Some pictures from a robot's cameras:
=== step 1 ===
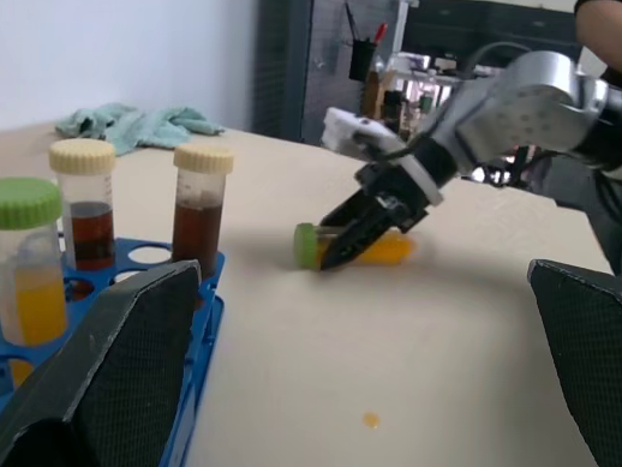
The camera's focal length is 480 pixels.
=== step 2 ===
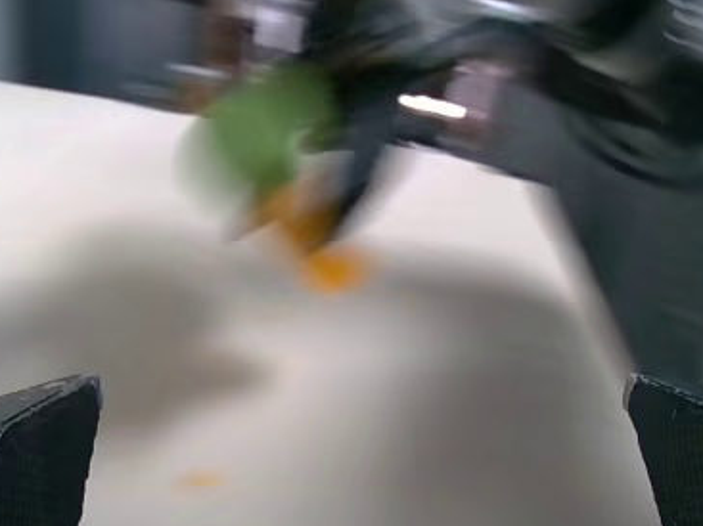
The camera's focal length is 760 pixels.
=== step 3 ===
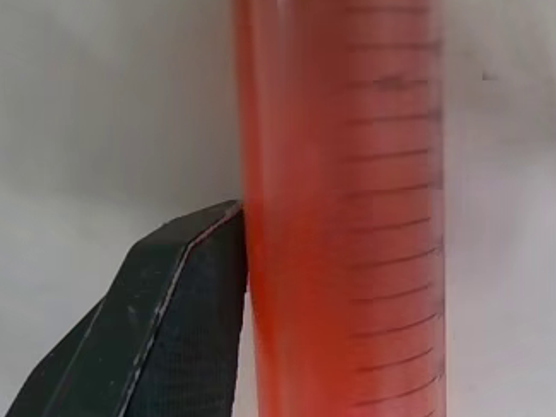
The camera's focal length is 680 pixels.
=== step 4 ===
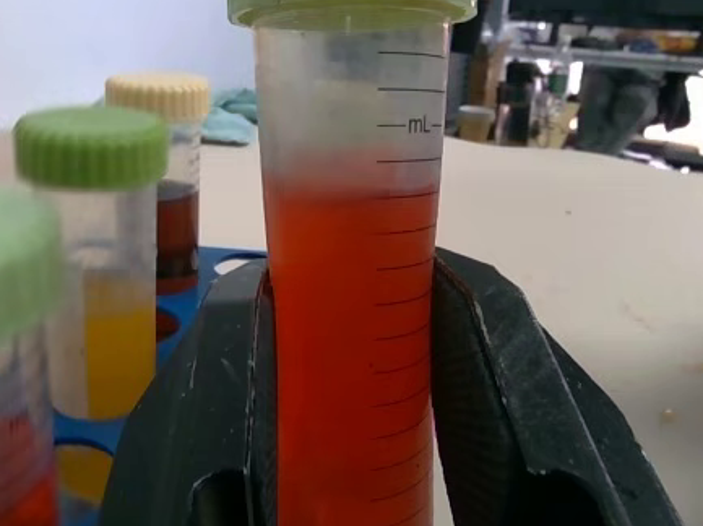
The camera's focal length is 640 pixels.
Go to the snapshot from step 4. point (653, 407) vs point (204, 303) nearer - Point (204, 303)
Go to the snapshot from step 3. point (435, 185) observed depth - 9cm
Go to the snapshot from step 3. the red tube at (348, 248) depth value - 9cm
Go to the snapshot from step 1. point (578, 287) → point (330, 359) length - 23cm
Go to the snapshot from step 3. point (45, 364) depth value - 7cm
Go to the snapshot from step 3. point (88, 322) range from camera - 7cm
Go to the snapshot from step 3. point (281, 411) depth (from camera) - 10cm
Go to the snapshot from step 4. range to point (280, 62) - 8cm
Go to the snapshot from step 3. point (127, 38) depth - 10cm
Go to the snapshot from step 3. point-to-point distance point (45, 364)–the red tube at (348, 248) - 4cm
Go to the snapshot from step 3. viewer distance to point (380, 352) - 9cm
